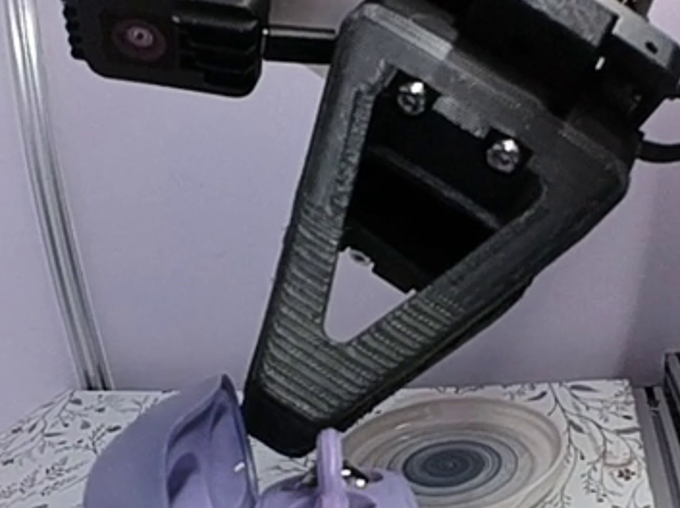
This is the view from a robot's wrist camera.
### The spot at x=594, y=349 vs the spot at x=37, y=483, which is nearer the lens?
The spot at x=37, y=483.

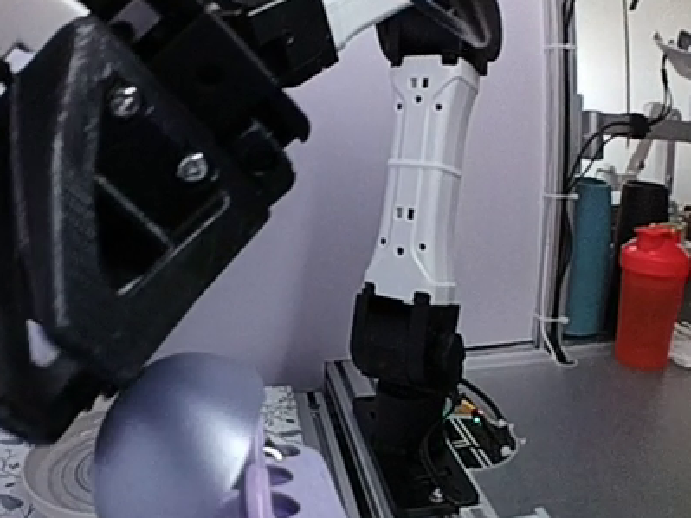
### The spot at x=165, y=274 vs the spot at x=430, y=484, which is nearer the lens?
The spot at x=165, y=274.

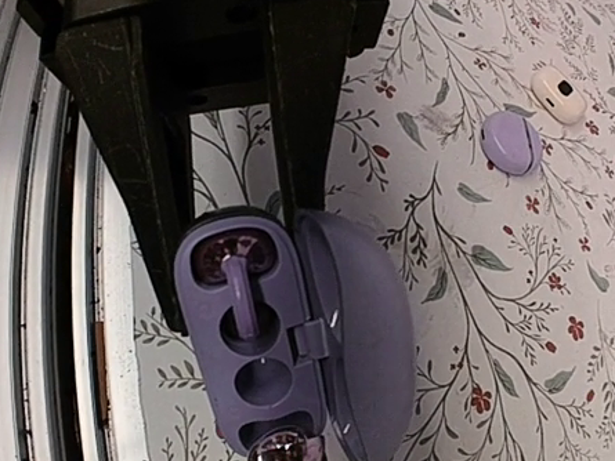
### The spot at x=196, y=18 vs the spot at x=481, y=137, which is nearer the lens?
The spot at x=196, y=18.

